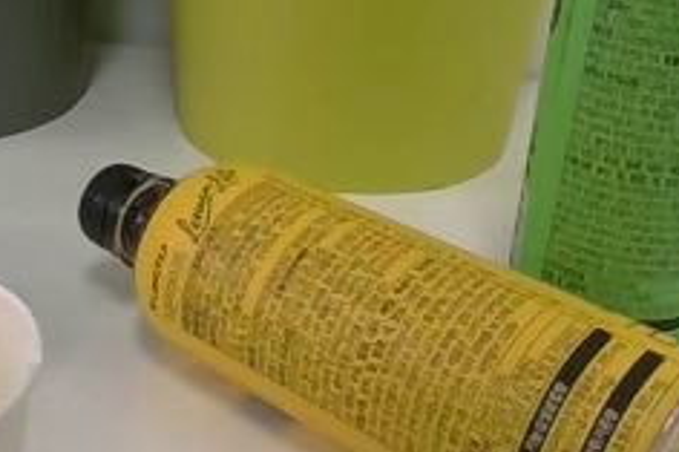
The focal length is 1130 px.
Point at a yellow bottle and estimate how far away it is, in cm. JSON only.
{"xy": [591, 444], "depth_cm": 25.2}
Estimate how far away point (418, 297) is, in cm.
28.8
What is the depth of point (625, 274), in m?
0.339
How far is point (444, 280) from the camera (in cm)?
28.9
